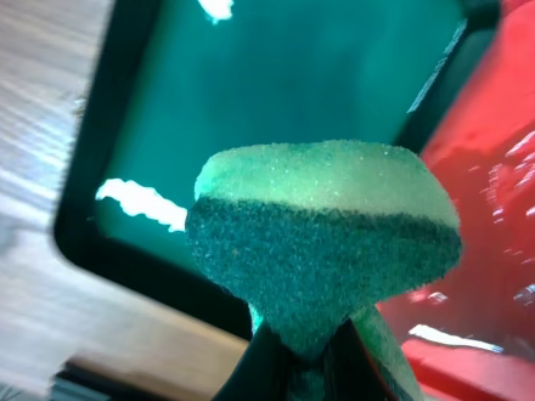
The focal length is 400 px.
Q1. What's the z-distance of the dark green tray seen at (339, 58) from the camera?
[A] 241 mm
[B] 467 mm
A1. [A] 241 mm

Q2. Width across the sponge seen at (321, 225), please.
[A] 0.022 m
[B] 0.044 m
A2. [B] 0.044 m

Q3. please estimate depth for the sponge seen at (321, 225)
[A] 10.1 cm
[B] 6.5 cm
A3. [B] 6.5 cm

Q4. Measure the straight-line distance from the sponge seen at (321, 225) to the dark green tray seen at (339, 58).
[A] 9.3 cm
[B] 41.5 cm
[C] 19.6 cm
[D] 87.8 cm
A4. [C] 19.6 cm

